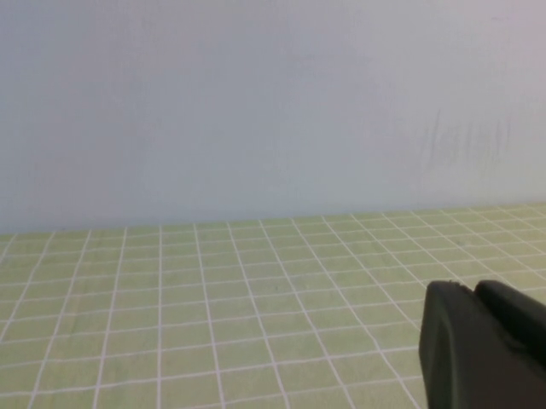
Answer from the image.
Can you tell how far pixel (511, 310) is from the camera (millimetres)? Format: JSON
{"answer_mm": 96}
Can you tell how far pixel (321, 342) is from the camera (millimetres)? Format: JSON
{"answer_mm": 495}
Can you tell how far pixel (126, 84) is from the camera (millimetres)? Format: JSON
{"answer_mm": 700}
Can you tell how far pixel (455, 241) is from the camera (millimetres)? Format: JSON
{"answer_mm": 701}
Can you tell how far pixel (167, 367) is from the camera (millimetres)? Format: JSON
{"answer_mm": 468}
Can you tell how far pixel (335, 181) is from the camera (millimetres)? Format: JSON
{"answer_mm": 799}
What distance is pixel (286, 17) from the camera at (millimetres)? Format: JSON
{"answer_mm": 695}
